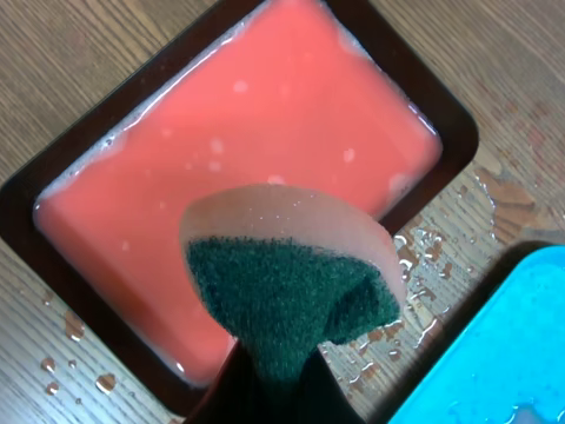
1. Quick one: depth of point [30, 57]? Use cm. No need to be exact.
Estimated at 26 centimeters.
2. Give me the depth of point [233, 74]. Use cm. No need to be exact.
I'd estimate 27 centimeters.
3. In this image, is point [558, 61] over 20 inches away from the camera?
no
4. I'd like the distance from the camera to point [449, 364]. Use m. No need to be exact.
0.29 meters, roughly.
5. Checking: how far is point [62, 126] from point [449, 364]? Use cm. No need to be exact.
Estimated: 33 centimeters.
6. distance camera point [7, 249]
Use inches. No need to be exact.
Its depth is about 10 inches.
